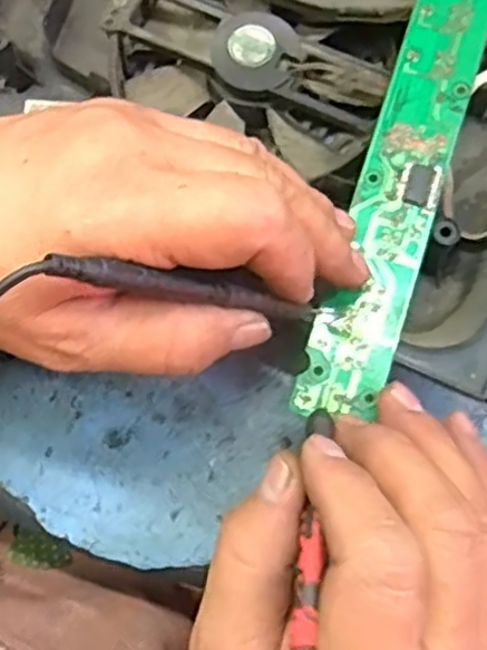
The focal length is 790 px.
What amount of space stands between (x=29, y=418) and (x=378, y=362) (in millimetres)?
145

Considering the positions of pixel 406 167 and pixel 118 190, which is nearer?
pixel 118 190

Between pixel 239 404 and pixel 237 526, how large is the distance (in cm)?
9.3

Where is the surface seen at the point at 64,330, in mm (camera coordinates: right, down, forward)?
(-53, 2, 232)

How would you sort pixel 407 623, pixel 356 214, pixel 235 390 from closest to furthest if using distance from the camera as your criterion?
1. pixel 407 623
2. pixel 356 214
3. pixel 235 390

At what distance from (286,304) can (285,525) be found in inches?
2.75

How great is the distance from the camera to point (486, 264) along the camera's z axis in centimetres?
31.4

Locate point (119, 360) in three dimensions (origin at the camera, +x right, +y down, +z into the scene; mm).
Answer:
(-38, 11, 239)

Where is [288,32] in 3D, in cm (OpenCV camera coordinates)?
(1.9, -12.2, 32.9)

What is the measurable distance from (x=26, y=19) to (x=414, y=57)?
0.590 feet

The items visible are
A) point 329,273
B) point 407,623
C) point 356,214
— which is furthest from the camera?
point 356,214

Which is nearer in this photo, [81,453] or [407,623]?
[407,623]

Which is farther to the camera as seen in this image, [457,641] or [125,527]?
[125,527]

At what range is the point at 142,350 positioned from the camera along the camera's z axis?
23.7 centimetres

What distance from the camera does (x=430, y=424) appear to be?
0.26 m

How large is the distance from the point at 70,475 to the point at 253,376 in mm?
85

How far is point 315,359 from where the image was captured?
0.28 m

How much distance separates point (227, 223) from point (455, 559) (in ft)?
0.37

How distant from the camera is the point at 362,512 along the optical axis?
215mm

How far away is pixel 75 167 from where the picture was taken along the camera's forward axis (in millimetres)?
215

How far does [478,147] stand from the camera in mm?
342

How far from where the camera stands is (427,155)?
0.30 meters

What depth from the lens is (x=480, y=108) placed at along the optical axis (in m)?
0.34
